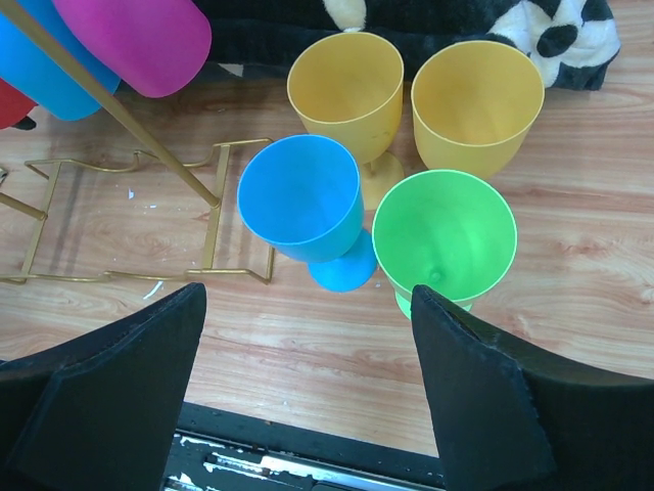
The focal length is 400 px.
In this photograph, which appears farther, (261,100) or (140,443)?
(261,100)

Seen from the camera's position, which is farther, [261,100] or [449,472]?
[261,100]

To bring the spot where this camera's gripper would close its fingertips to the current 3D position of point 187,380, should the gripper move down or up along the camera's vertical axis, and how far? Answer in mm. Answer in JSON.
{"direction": "down", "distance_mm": 26}

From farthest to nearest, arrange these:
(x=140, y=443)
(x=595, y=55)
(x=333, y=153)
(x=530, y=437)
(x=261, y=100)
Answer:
1. (x=261, y=100)
2. (x=595, y=55)
3. (x=333, y=153)
4. (x=140, y=443)
5. (x=530, y=437)

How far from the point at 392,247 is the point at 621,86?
0.330 m

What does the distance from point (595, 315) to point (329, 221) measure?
251mm

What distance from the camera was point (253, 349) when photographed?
16.14 inches

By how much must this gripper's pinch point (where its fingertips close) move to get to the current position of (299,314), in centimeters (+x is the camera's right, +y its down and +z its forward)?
(-1.8, 5.4, 26.1)

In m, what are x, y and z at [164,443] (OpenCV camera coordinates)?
(-0.046, 0.057, 0.112)

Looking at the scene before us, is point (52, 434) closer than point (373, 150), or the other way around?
point (52, 434)

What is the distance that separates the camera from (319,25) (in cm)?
35.6

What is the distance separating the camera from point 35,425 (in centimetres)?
6.2

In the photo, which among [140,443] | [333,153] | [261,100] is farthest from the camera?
[261,100]

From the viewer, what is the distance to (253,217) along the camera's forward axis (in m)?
0.284

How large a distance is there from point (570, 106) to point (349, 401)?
1.235 ft

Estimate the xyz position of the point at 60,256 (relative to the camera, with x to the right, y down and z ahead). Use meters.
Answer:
(-0.338, 0.017, 0.505)

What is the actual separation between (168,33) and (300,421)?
34.3cm

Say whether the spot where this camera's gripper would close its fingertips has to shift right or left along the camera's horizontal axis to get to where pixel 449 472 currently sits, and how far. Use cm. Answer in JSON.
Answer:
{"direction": "right", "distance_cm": 4.0}

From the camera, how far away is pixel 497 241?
0.252 m

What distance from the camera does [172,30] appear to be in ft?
0.892

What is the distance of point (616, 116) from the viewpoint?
0.399 meters

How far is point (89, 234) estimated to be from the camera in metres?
0.504

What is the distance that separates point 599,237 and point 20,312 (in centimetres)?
65.5

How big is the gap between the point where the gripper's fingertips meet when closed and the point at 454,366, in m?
0.063

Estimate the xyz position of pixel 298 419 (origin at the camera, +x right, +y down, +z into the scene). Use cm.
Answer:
(-2.4, 16.9, 37.9)

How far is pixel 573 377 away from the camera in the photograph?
6.4cm

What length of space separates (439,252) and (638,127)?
0.260 metres
